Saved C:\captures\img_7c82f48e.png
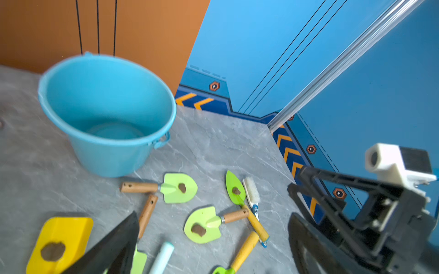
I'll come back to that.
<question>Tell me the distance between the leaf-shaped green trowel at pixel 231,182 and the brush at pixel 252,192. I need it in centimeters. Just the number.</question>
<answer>7.3</answer>
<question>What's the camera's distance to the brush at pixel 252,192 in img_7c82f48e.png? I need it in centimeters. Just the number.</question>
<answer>50.3</answer>
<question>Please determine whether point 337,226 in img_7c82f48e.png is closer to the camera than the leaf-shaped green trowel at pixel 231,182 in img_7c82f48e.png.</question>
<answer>Yes</answer>
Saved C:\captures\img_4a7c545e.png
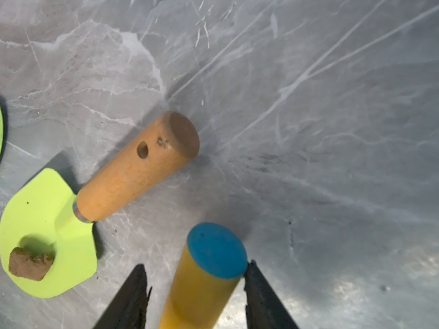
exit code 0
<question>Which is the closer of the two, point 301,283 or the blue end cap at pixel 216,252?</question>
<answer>blue end cap at pixel 216,252</answer>
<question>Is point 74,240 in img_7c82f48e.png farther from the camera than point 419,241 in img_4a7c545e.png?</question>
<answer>Yes</answer>
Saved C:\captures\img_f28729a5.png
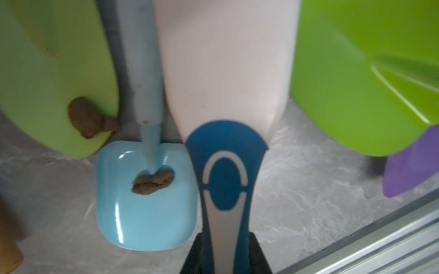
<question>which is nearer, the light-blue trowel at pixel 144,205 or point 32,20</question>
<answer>point 32,20</answer>
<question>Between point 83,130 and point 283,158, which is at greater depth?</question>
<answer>point 283,158</answer>
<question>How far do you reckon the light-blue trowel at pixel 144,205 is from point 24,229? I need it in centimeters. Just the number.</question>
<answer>10.0</answer>
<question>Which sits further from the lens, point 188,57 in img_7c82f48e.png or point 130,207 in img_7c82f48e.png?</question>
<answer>point 188,57 in img_7c82f48e.png</answer>
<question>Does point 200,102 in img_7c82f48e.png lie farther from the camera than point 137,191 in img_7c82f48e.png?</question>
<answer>Yes</answer>
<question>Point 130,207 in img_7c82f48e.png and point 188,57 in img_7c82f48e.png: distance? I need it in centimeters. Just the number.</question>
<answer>42.5</answer>
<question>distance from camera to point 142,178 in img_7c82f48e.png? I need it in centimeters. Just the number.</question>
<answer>39.4</answer>
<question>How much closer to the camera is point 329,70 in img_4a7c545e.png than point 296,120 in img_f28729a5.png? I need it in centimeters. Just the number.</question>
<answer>3.2</answer>
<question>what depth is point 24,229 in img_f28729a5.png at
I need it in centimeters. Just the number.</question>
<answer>15.0</answer>
